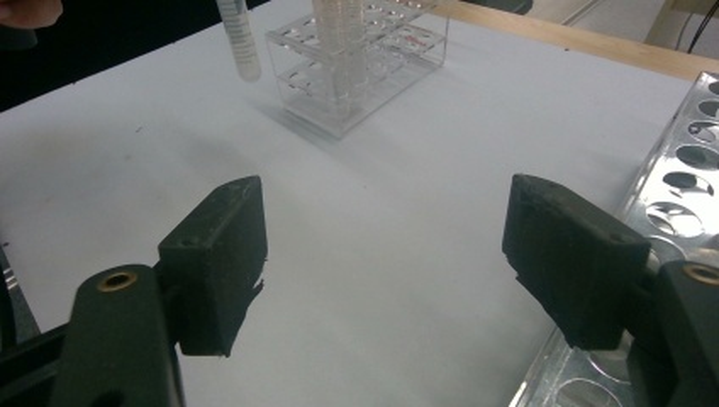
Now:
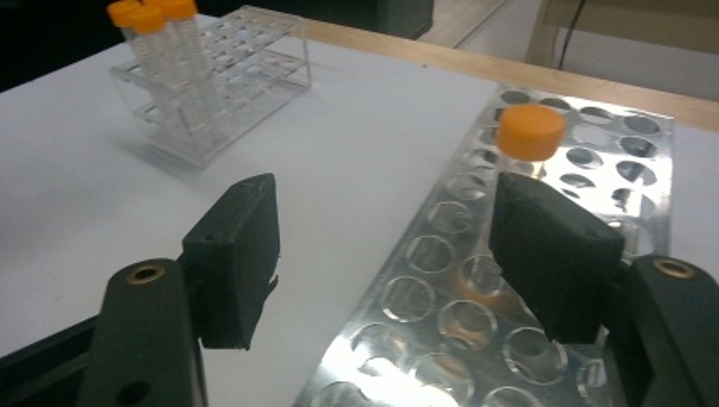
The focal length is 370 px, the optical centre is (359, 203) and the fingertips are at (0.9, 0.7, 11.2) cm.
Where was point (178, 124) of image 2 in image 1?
[326, 92]
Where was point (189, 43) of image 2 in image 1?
[351, 9]
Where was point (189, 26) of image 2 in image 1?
out of view
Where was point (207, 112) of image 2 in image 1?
[351, 82]
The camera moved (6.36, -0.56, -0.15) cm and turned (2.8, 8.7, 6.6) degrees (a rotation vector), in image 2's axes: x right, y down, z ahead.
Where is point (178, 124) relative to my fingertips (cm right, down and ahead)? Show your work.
Same point in image 1: (326, 92)
Lens distortion: small
Without the rotation = (326, 92) rotated by (-2.8, -8.7, -6.6) degrees = (257, 116)
Parallax in x = 257 − 178 = 79 px
Pixels from centre = 257 − 359 = -102 px
Depth = (focal length × move right − pixels from centre × move ahead) ÷ parallax = (370 × 6.36 − (-102) × (-0.15)) ÷ 79 = (2353.2 − 15.3) ÷ 79 = 2337.9 ÷ 79 = 29.6 cm
Right of the camera = (x − centre x) × depth ÷ focal length = (178 − 359) × 29.6 ÷ 370 = -14.5 cm
Down from the camera = (y − centre y) × depth ÷ focal length = (124 − 203) × 29.6 ÷ 370 = -6.3 cm
Offset = (right, down, depth) − fingertips = (-14.5, -6.3, 29.6) − (0.9, 0.7, 11.2) = (-15.4, -7.0, 18.4) cm
If I closed now, would that point be between the fingertips? no
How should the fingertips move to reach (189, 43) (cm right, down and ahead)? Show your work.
Same point in image 1: (351, 9)
Lens distortion: small
Without the rotation = (351, 9) rotated by (-2.8, -8.7, -6.6) degrees = (274, 33)
Parallax in x = 274 − 189 = 85 px
Pixels from centre = 274 − 359 = -85 px
Depth = (focal length × move right − pixels from centre × move ahead) ÷ parallax = (370 × 6.36 − (-85) × (-0.15)) ÷ 85 = (2353.2 − 12.75) ÷ 85 = 2340.45 ÷ 85 = 27.5 cm
Right of the camera ≈ -12.8 cm
Down from the camera ≈ -12.0 cm
Offset = (right, down, depth) − fingertips = (-12.8, -12.0, 27.5) − (0.9, 0.7, 11.2) = (-13.7, -12.7, 16.3) cm
If I closed now, would that point be between the fingertips? no
